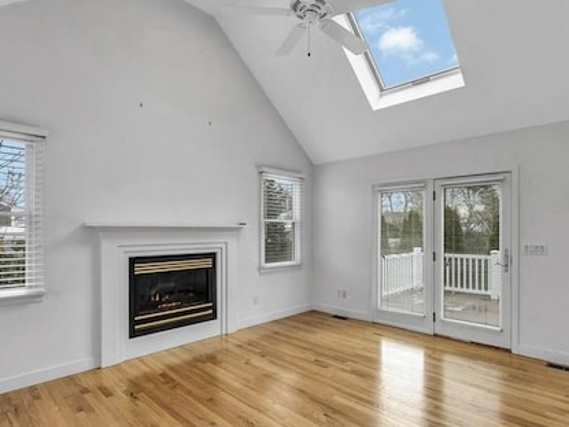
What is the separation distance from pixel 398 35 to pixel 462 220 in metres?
2.28

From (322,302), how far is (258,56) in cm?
375

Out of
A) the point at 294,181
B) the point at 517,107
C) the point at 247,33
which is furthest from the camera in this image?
the point at 294,181

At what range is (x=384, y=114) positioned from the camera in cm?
451

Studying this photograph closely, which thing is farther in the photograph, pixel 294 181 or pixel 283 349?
pixel 294 181

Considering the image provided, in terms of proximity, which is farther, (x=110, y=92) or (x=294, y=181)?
(x=294, y=181)

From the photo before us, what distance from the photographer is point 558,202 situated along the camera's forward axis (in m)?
3.41

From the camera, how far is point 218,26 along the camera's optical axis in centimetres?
475

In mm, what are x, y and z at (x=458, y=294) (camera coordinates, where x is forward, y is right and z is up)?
(4211, 2178, -1013)

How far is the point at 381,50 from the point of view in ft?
13.7

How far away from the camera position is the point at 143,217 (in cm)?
407

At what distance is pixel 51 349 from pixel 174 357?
1.10 m

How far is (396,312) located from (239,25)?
168 inches

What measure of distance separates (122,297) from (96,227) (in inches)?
30.6

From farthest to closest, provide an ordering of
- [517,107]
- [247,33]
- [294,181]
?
[294,181]
[247,33]
[517,107]

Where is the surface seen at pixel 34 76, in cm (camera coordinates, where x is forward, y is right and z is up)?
(344, -220, 121)

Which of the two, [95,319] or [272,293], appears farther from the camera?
[272,293]

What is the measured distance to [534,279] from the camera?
3538 millimetres

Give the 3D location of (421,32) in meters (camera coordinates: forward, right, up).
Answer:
(3.80, 1.49, 1.94)

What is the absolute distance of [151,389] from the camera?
310 cm

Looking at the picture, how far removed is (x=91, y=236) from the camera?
3.72 metres

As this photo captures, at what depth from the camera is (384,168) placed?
5.00 metres

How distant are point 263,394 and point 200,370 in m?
0.87
